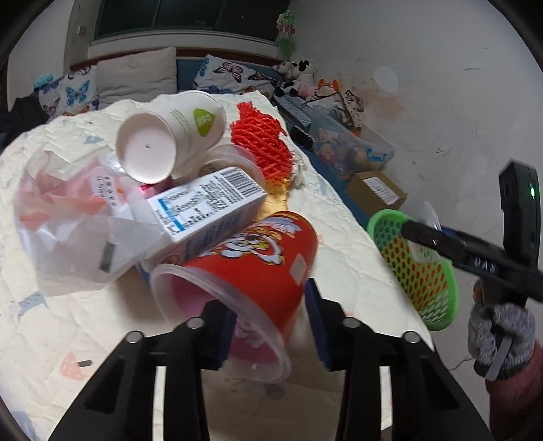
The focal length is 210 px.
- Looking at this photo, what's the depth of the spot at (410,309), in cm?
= 19.7
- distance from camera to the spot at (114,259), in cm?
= 6.8
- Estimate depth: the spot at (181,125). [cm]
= 11.7
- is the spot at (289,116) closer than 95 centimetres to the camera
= no
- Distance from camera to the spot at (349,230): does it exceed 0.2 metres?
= yes
